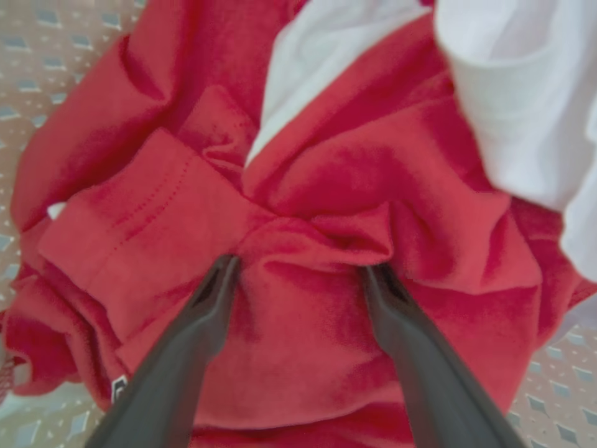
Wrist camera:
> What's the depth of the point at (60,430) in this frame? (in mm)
Looks like 108 mm.
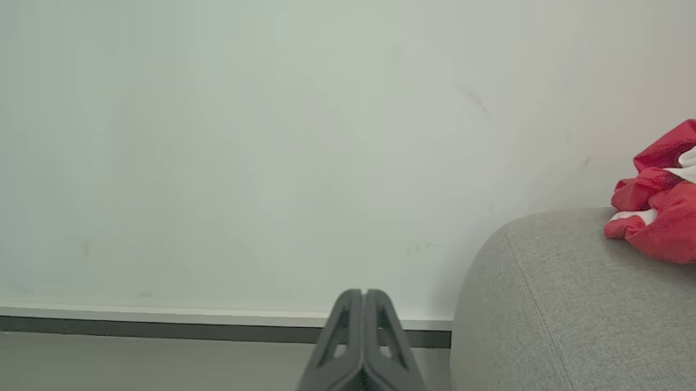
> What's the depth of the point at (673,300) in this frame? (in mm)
Looks like 285 mm.
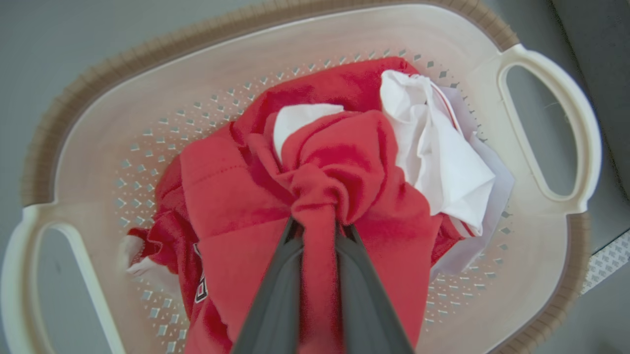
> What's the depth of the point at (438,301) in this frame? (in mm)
Looks like 183 mm.
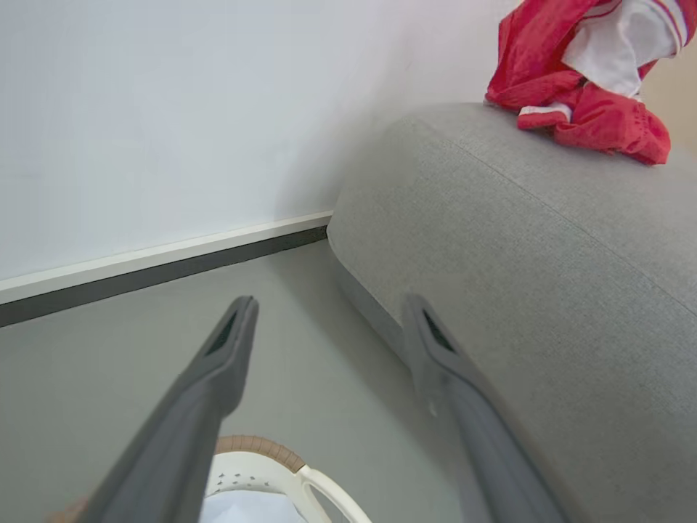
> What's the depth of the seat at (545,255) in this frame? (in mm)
Looks like 350 mm.
